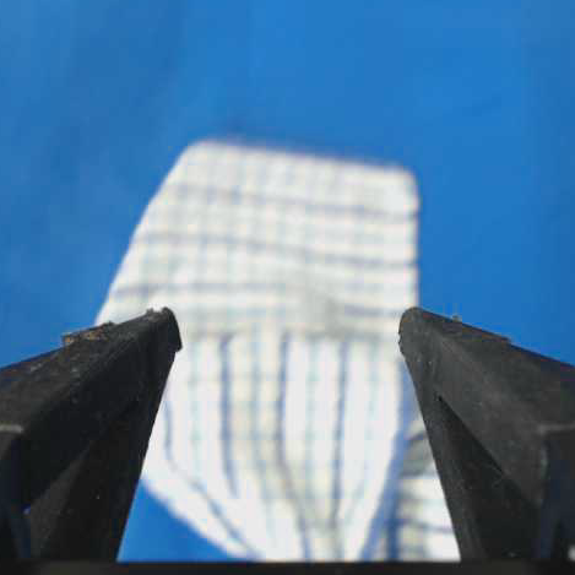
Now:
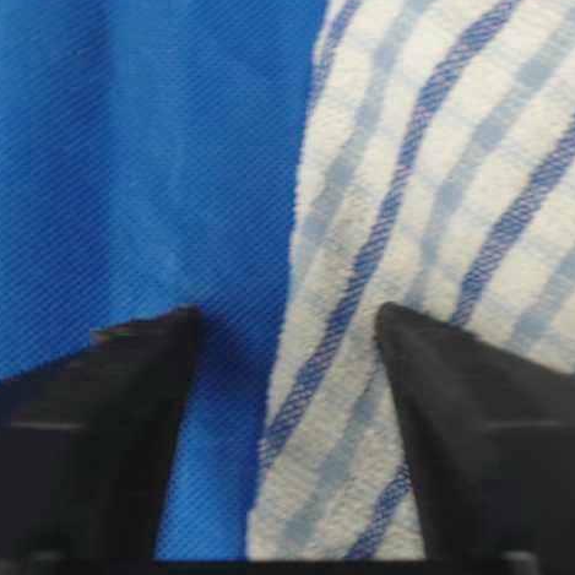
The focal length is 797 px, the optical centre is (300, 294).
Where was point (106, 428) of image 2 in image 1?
on the gripper
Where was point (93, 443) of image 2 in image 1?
on the gripper
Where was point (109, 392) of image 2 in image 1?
on the gripper
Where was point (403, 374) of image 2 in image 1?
on the gripper
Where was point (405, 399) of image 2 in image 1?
on the gripper
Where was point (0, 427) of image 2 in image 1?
on the gripper
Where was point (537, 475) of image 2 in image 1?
on the gripper
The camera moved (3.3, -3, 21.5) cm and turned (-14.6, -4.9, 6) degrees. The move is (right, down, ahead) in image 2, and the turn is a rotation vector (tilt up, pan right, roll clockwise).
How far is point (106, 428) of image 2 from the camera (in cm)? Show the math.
Match in image 1: it moves with the camera, so can't triangulate
Depth ~ 9.6 cm
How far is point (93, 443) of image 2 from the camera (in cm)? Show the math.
Match in image 1: it moves with the camera, so can't triangulate
Depth ~ 9.2 cm
